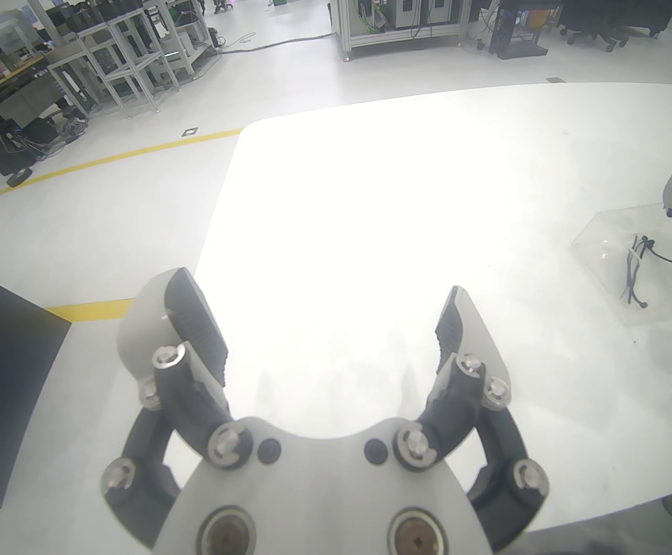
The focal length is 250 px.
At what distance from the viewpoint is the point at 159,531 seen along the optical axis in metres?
0.053

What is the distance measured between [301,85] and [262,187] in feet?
8.434

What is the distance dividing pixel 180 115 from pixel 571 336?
3106 mm

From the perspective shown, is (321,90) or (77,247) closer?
(77,247)

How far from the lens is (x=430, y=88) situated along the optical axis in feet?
6.470

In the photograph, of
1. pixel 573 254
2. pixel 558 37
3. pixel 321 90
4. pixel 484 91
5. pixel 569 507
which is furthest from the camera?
pixel 558 37

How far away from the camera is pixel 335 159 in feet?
1.239

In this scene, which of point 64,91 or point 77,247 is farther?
point 64,91

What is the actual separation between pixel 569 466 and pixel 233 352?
0.863 ft

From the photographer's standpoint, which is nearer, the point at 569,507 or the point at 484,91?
the point at 569,507

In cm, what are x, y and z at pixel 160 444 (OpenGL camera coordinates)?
(-4.9, -5.0, -7.1)

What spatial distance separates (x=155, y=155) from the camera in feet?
6.348

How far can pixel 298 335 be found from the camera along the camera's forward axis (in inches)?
8.94

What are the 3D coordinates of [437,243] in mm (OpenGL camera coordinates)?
(117, 36, -264)

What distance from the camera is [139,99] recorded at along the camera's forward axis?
2.730m

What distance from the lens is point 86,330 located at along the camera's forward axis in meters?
1.113

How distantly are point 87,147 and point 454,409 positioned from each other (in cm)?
351.7

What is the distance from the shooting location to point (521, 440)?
0.218ft

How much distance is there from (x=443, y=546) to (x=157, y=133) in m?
2.963

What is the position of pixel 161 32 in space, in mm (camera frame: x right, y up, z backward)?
(-2046, 3028, -2822)

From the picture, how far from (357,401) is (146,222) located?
1.756 metres

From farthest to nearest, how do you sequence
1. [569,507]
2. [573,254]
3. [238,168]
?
[238,168]
[573,254]
[569,507]

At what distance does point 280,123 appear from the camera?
1.544 ft
